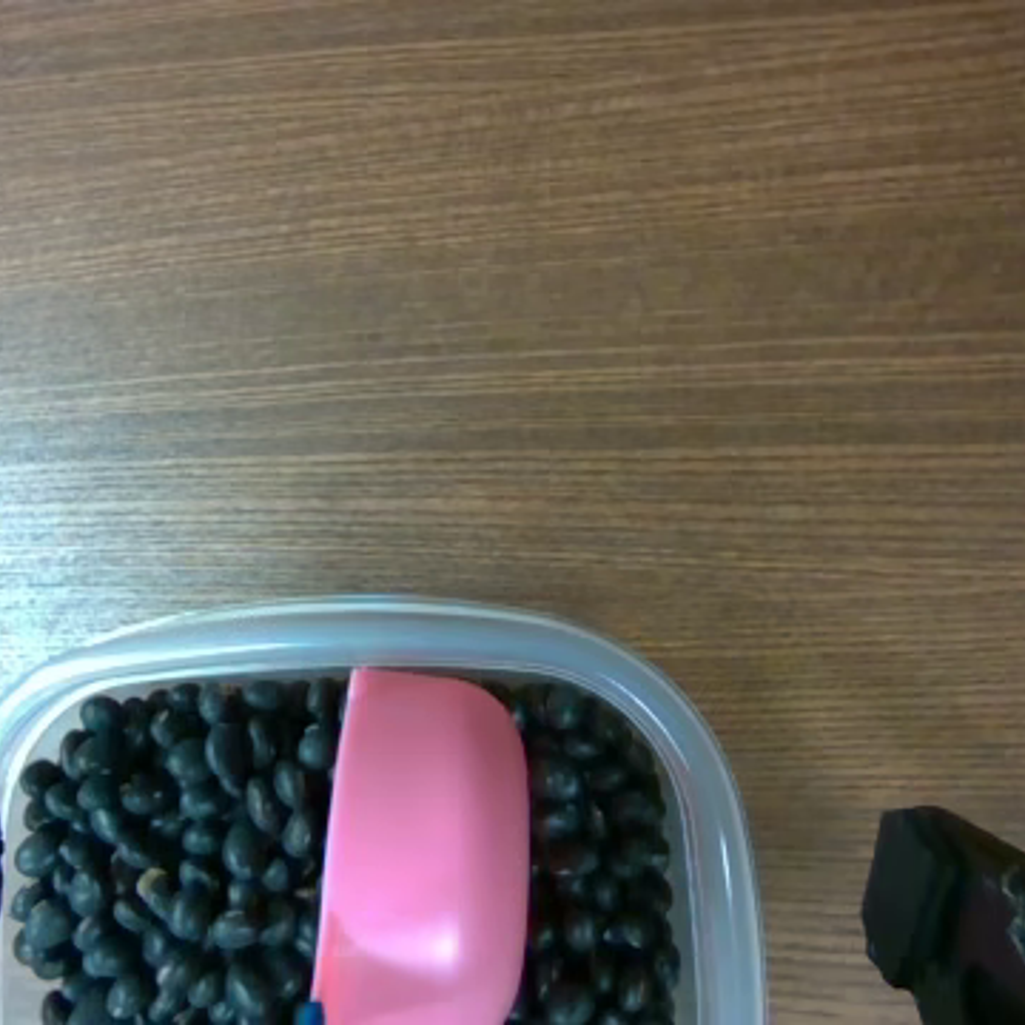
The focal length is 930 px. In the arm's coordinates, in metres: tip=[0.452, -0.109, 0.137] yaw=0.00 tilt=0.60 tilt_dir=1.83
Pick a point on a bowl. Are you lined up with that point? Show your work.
Bowl: at (317, 636)
Where the gripper would land, going straight down: (522, 765)
Error right in the image ≈ -0.040 m
Error up in the image ≈ 0.024 m
Image right, in the arm's axes = (cos(yaw), sin(yaw)) = (cos(0.00), sin(0.00)) = (1.000, 0.000)
Image up, in the arm's axes = (-sin(yaw), cos(yaw)) = (0.000, 1.000)
Move = error right * image right + error up * image up = -0.040 * (1.000, 0.000) + 0.024 * (0.000, 1.000) = (-0.040, 0.024) m
Goal = tip + move = (0.452, -0.109) + (-0.040, 0.024) = (0.412, -0.085) m
Distance to move = sqrt((-0.040)^2 + 0.024^2) = 0.047 m
Lined up (within 0.02 m)? 0.047 >= 0.02, so no
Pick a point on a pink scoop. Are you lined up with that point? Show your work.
Pink scoop: at (422, 898)
Where the gripper would land, going straight down: (522, 765)
Error right in the image ≈ -0.015 m
Error up in the image ≈ -0.020 m
Image right, in the arm's axes = (cos(yaw), sin(yaw)) = (cos(0.00), sin(0.00)) = (1.000, 0.000)
Image up, in the arm's axes = (-sin(yaw), cos(yaw)) = (0.000, 1.000)
Move = error right * image right + error up * image up = -0.015 * (1.000, 0.000) + (-0.020) * (0.000, 1.000) = (-0.015, -0.020) m
Goal = tip + move = (0.452, -0.109) + (-0.015, -0.020) = (0.437, -0.129) m
Distance to move = sqrt((-0.015)^2 + (-0.020)^2) = 0.025 m
Lined up (within 0.02 m)? 0.025 >= 0.02, so no
